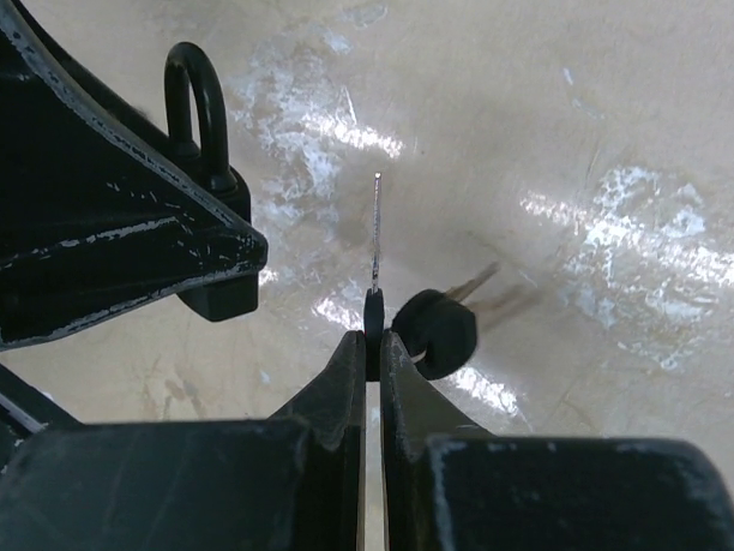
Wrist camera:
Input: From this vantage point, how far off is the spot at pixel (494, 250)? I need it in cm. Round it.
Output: 24 cm
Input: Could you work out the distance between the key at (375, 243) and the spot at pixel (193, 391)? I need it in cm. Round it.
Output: 16 cm
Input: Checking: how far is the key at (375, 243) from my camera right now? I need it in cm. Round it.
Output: 26 cm
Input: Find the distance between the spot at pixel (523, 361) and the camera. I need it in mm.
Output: 235 mm
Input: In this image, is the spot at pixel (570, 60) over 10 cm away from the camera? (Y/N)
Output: Y
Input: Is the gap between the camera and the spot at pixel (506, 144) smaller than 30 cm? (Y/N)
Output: Y
